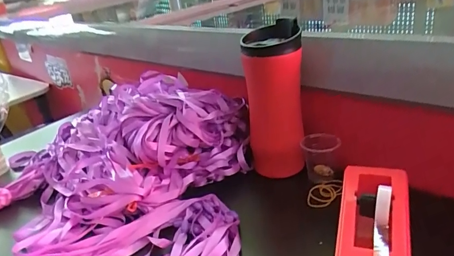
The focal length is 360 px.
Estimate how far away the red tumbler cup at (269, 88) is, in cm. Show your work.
Edges: (276, 19), (279, 178)
True span ≈ 21.3 cm
Apparent span = sqrt((279 - 276)^2 + (178 - 19)^2) = 159 px
Depth = focal length * true span / apparent span = 360 * 21.3 / 159 = 48.2 cm
